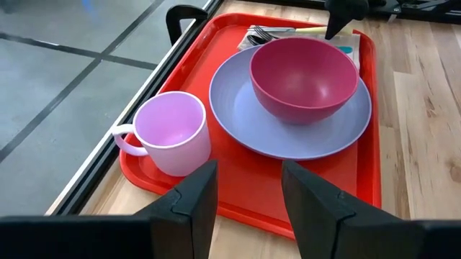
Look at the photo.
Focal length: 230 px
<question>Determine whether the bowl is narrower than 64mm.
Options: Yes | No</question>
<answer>No</answer>
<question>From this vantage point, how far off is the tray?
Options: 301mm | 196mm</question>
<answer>301mm</answer>
